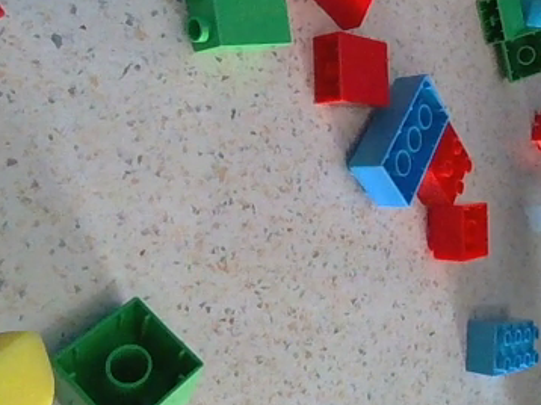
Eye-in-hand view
### Approaching the light blue lego located at (502, 342) to sweep it over to the green lego located at (126, 380): come at it from the right or left, in camera terms?
right

### If the true camera distance of the light blue lego located at (502, 342) were mistakenly recorded as the distance of the green lego located at (126, 380), would the recorded value for the green lego located at (126, 380) be too low or too high?
too high

### Suppose the image is rotated so its right edge becomes the top edge. Would the light blue lego located at (502, 342) be below or above the green lego located at (126, 380)?
above

### Suppose someone insists the green lego located at (126, 380) is not farther from the camera than the light blue lego located at (502, 342). Are they right or wrong?
right

